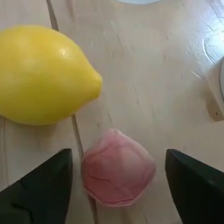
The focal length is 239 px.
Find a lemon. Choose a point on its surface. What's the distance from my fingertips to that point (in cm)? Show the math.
Where the fingertips would meet: pixel (125, 159), depth ~ 10.9 cm
Lemon: pixel (29, 74), depth ~ 9.2 cm
Ahead = object depth - fingertip depth = 9.2 - 10.9 = -1.7 cm
Right of the fingertips ~ -3.9 cm
Down from the fingertips ~ -3.6 cm
Distance = sqrt(ahead**2 + right**2 + down**2) = sqrt((-1.7)**2 + (-3.9)**2 + (-3.6)**2) = 5.6 cm
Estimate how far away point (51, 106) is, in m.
0.100
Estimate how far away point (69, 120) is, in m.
0.125
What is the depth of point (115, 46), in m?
0.150
